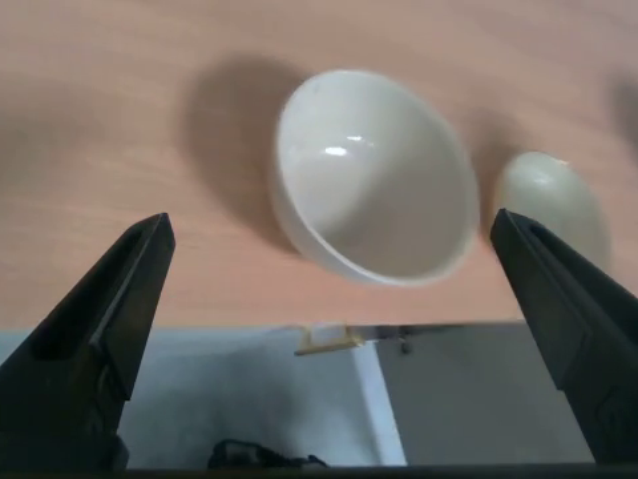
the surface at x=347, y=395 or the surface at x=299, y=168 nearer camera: surface at x=299, y=168
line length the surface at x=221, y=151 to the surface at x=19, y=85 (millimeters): 126
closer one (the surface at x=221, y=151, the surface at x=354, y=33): surface at x=221, y=151
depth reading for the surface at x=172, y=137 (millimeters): 290
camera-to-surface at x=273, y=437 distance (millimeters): 1023
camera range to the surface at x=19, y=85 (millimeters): 254
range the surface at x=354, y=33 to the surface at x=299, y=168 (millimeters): 159
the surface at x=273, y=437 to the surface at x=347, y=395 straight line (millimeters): 224
